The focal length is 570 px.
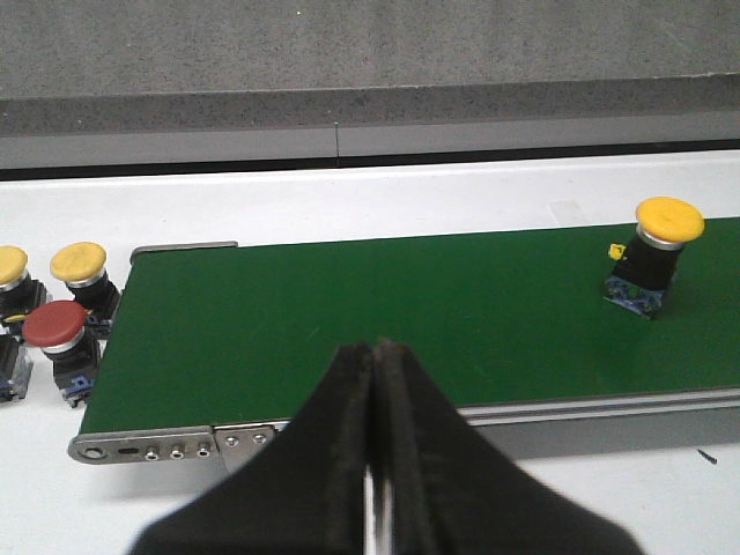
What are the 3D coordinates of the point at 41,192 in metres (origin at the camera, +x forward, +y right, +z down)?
(0.585, -0.337, -0.061)

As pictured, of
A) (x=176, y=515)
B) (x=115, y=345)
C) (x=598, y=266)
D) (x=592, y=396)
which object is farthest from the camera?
(x=598, y=266)

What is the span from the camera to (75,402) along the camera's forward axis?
0.404m

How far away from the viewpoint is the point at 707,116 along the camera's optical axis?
0.607 metres

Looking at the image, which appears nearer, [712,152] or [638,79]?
[638,79]

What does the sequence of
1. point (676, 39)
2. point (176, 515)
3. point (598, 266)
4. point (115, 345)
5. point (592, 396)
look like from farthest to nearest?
1. point (676, 39)
2. point (598, 266)
3. point (115, 345)
4. point (592, 396)
5. point (176, 515)

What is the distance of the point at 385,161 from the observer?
62.4cm

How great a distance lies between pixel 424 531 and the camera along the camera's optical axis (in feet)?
0.211

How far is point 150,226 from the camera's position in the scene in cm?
54.9

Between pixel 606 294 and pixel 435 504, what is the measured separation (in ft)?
1.182

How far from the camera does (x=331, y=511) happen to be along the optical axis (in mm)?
63

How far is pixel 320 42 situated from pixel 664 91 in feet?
1.177

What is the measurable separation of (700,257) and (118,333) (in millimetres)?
409

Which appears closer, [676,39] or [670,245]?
[670,245]

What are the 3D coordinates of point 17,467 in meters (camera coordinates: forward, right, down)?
(0.375, -0.232, 0.142)

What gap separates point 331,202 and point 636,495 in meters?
0.361

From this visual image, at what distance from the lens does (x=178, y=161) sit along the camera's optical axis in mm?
612

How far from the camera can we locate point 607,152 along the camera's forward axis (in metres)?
0.633

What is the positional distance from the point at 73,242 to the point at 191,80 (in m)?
0.191

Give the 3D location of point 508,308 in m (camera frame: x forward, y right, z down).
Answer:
(0.384, 0.093, 0.038)

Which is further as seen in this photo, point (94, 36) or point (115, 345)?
point (94, 36)

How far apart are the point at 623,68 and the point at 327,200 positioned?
32.5cm

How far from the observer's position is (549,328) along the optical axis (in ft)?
1.214
